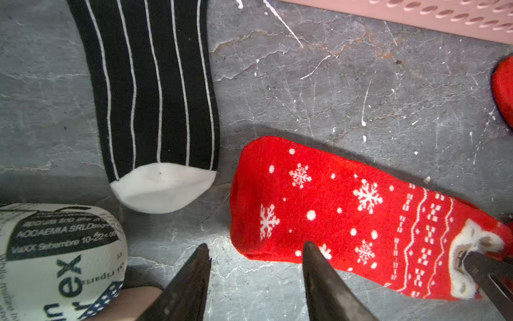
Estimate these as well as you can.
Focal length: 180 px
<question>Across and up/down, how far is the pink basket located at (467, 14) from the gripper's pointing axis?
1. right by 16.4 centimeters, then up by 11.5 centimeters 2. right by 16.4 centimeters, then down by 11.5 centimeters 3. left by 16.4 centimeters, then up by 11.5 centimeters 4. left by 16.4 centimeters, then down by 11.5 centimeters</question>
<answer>1</answer>
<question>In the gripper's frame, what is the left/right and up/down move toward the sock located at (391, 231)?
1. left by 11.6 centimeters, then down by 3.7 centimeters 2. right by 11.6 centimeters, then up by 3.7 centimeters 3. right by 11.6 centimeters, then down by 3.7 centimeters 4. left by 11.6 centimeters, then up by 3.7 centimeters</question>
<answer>3</answer>
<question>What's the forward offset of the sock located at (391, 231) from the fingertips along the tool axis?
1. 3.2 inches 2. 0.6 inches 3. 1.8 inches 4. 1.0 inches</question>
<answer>3</answer>
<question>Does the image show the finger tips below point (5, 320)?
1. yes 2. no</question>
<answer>2</answer>
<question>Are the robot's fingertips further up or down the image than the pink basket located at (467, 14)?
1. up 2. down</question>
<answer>2</answer>
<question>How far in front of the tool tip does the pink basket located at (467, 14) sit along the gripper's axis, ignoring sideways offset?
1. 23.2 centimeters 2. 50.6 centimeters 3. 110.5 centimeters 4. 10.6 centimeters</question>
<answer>4</answer>
